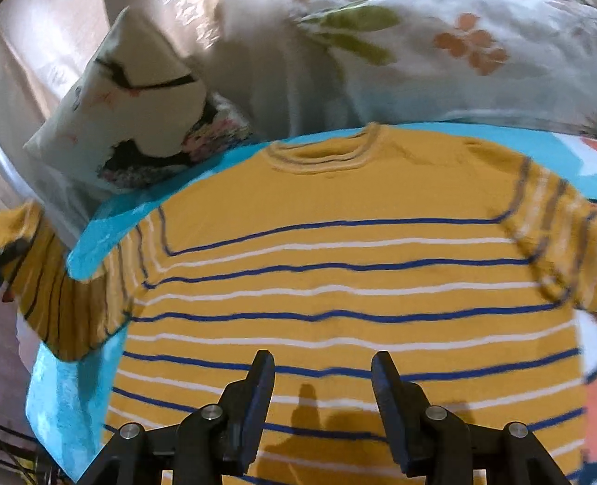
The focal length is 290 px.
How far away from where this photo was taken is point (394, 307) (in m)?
0.18

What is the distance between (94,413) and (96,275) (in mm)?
195

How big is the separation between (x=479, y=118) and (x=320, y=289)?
286mm

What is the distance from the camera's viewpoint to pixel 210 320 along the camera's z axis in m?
0.23

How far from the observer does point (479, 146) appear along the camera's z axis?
0.778 feet

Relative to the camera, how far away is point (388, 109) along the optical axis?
0.32 m

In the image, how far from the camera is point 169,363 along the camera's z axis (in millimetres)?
224

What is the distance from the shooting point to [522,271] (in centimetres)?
16.2

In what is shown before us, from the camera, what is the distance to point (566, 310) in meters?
0.13

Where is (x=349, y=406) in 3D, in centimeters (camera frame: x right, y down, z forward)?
(3.0, 10.1, 15.4)

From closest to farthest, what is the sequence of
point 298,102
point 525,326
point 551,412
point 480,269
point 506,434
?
point 506,434 < point 551,412 < point 525,326 < point 480,269 < point 298,102

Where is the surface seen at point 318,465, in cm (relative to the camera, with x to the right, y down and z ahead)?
(1.0, 13.6, 13.6)

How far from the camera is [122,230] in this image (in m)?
0.40

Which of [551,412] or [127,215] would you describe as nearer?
[551,412]

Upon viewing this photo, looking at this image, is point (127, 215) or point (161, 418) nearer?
point (161, 418)

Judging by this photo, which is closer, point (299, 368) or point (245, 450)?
point (245, 450)

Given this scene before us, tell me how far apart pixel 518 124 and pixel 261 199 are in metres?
0.33

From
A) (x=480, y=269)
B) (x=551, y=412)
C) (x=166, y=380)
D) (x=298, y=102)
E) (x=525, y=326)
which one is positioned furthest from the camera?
(x=298, y=102)

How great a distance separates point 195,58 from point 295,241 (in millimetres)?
306

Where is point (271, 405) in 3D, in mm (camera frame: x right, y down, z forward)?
(-20, 109, 171)

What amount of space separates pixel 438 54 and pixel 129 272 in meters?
0.44

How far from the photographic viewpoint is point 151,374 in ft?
0.74

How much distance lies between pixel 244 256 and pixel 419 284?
15.7cm
